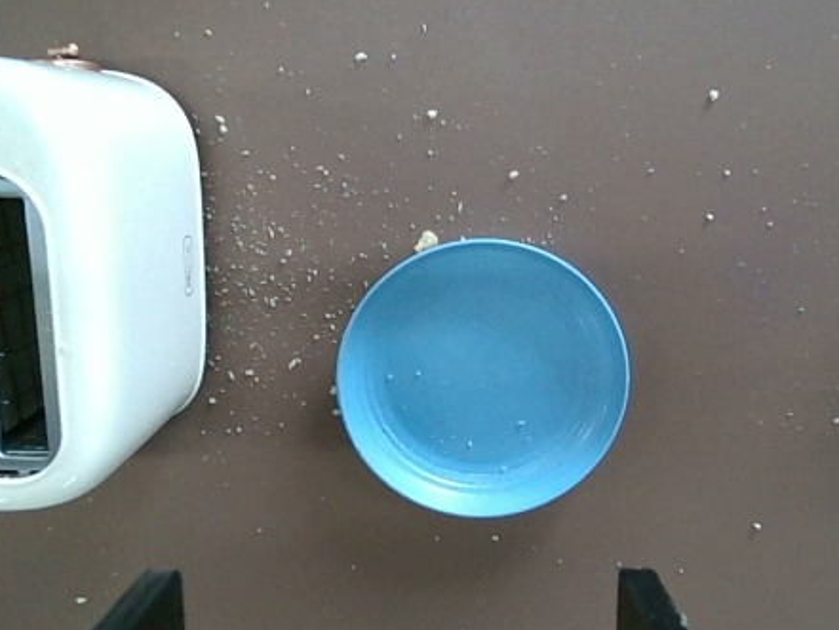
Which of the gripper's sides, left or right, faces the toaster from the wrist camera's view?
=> left
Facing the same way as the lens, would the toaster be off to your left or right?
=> left
